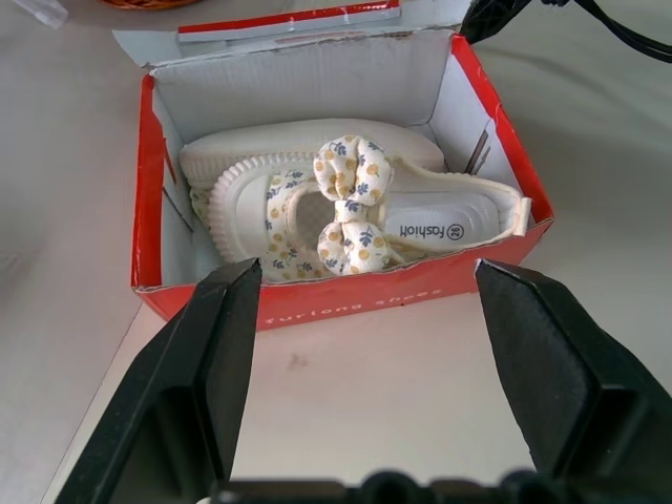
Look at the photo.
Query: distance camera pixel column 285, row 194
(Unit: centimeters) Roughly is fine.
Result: 22 cm
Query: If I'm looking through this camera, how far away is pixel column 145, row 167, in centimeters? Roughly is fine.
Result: 21 cm
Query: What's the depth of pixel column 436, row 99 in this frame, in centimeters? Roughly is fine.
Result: 28 cm
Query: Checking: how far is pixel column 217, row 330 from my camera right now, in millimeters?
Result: 68 mm
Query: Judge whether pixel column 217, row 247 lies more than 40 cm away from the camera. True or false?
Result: false
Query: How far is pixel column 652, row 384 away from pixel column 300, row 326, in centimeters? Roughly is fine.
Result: 19 cm
